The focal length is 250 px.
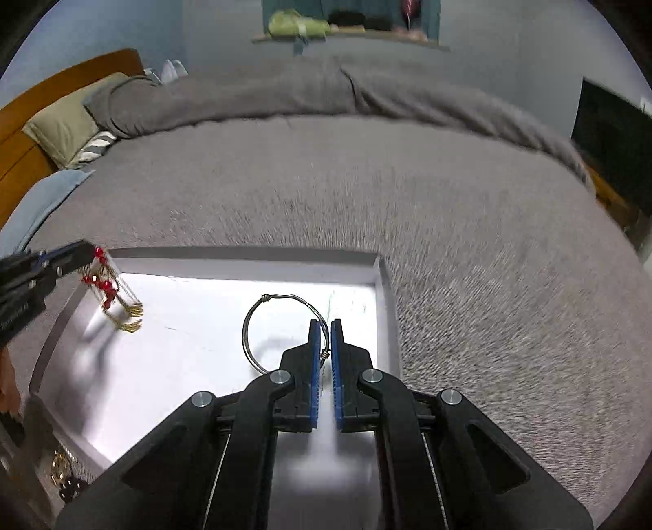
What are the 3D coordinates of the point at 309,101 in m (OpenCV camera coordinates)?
(-0.033, -0.416, 0.529)

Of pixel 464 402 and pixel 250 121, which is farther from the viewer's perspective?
pixel 250 121

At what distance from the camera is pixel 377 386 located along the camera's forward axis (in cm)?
7.5

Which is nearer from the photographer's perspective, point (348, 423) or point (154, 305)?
point (348, 423)

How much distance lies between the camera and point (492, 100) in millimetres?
450

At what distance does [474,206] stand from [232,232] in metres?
0.290

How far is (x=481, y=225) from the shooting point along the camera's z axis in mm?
244

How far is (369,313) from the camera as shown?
175 millimetres

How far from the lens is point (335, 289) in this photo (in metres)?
0.191

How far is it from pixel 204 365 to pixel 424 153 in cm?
42.7

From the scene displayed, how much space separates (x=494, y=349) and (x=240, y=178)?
36.5cm

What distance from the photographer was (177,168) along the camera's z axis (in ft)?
1.292

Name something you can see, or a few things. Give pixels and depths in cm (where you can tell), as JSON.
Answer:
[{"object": "thin wire bangle", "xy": [261, 322]}, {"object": "red-bead ornament", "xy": [107, 288]}, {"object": "shallow white tray", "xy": [245, 255], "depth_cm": 18.9}]

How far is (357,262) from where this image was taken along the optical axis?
18.0 cm

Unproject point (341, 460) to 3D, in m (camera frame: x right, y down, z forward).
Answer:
(0.011, 0.107, 0.109)

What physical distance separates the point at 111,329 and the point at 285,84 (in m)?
0.664

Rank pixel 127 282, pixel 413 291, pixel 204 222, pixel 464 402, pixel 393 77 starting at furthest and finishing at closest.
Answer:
pixel 393 77, pixel 204 222, pixel 127 282, pixel 413 291, pixel 464 402

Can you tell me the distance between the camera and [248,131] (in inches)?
19.38
